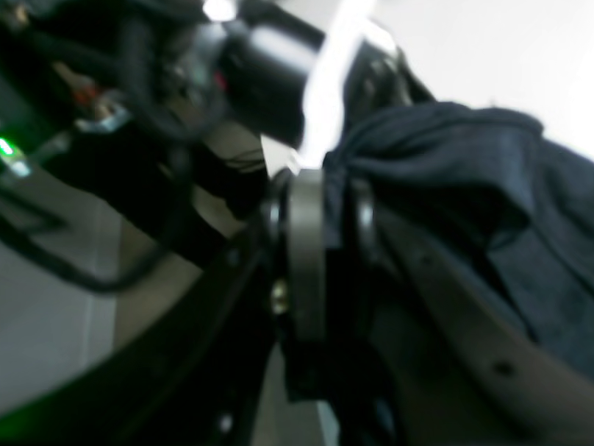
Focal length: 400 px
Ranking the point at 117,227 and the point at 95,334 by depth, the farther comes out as the point at 117,227.
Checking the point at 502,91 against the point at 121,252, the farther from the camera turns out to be the point at 121,252.
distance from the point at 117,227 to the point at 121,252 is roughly 0.12 m
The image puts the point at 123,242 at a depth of 1.75 m.
